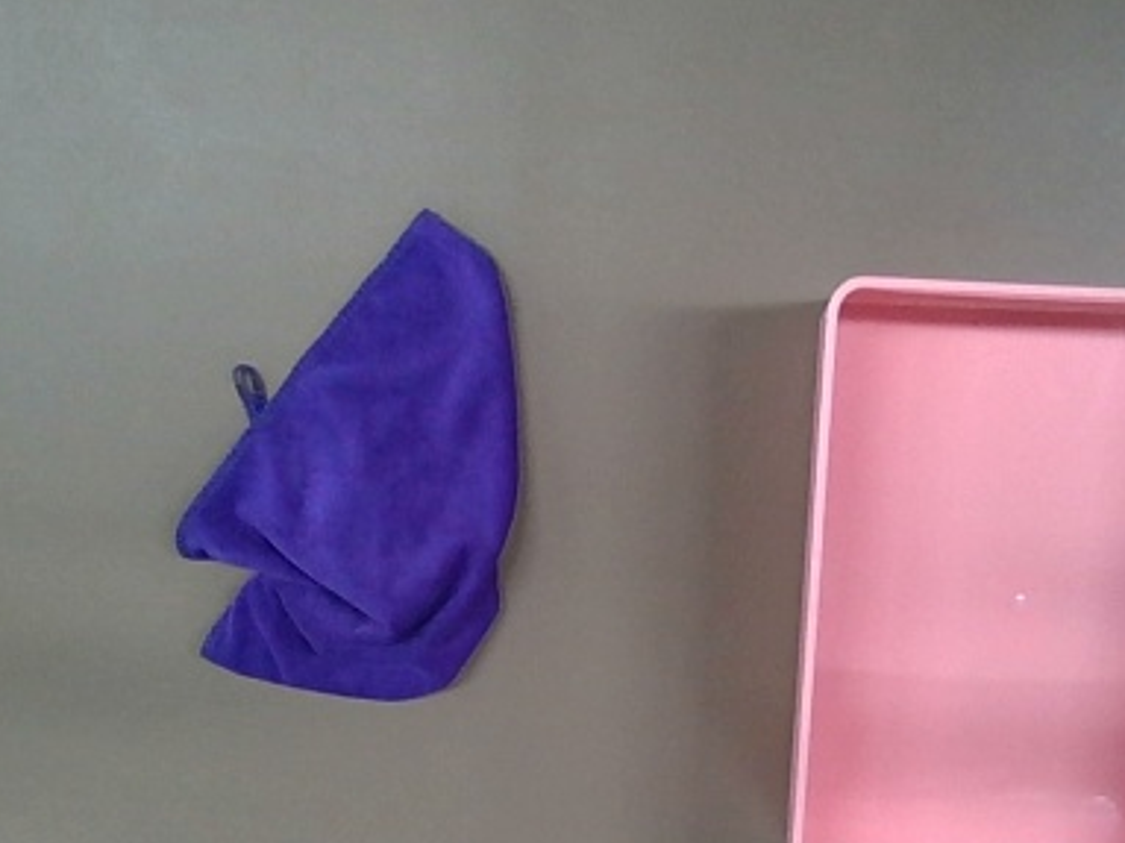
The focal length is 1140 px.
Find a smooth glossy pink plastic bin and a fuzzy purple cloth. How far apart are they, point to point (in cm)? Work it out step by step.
Smooth glossy pink plastic bin: pixel (1091, 518), depth ≈ 57.9 cm
Fuzzy purple cloth: pixel (359, 494), depth ≈ 56.9 cm
Offset across the image ≈ 37.0 cm
Depth offset = 57.9 − 56.9 = 1.0 cm
Distance = √(offset across the image² + depth offset²) = √(37.0² + 1.0²) = 37.0 cm
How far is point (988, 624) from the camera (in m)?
0.59
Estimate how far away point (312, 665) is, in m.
0.60
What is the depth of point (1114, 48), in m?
0.53
